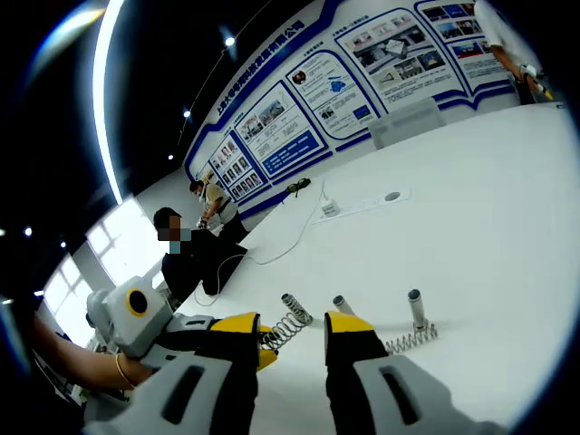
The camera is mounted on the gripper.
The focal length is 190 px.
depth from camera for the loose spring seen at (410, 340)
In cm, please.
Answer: 13.4
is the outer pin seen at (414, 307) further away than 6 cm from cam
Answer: Yes
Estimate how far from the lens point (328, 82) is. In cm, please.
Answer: 164.2
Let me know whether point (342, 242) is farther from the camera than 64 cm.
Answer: No
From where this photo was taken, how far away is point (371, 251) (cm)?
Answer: 29.5
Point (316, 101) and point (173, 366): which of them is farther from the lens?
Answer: point (316, 101)
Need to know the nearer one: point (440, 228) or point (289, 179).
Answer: point (440, 228)
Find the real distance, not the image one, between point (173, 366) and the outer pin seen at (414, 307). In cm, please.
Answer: 16.7
